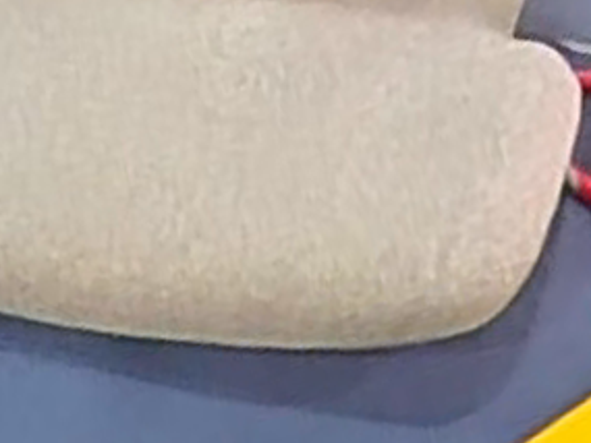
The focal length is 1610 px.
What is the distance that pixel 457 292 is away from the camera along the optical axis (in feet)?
2.027

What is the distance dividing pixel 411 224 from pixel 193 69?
0.124m

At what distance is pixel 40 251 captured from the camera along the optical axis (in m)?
0.631

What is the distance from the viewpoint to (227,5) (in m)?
0.724

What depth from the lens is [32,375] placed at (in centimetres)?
63.3

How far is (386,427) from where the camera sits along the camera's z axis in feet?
2.078

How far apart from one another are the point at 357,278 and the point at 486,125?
102mm

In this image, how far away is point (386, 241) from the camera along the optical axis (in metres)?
0.619

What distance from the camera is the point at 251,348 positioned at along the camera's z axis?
0.634 metres

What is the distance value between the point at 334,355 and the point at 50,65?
173mm

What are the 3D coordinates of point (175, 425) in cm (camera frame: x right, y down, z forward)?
(-4.6, 7.9, 62.0)

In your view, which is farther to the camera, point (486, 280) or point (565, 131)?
point (565, 131)

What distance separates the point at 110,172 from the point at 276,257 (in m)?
0.081

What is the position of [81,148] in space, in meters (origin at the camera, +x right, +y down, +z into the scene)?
(-0.087, -0.030, 0.654)

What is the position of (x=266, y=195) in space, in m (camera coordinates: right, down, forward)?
(-0.012, -0.010, 0.642)

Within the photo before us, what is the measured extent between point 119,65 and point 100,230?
0.286 feet

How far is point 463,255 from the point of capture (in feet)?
2.045

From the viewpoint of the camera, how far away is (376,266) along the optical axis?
61.2 cm

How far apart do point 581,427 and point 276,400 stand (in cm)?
11.8
